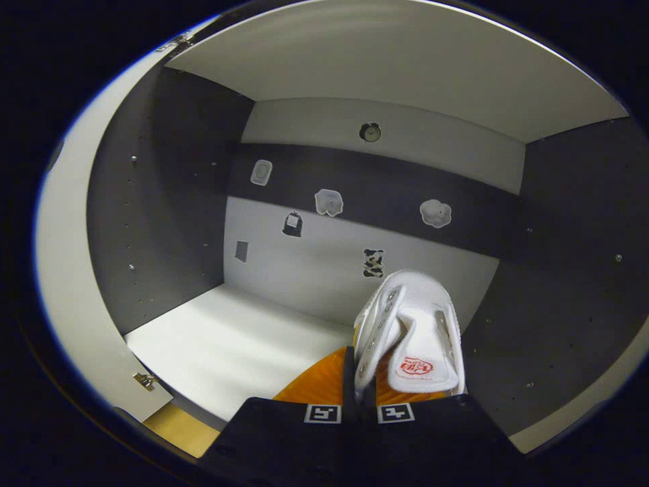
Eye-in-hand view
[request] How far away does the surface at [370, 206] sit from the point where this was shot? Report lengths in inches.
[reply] roughly 11.9 in
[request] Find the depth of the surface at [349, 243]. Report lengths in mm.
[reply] roughly 323 mm
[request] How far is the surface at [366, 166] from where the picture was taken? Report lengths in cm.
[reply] roughly 29.0 cm
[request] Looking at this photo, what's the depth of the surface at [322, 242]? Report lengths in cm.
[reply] roughly 33.6 cm
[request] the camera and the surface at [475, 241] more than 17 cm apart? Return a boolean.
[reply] true
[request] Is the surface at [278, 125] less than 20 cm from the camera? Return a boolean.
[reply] false
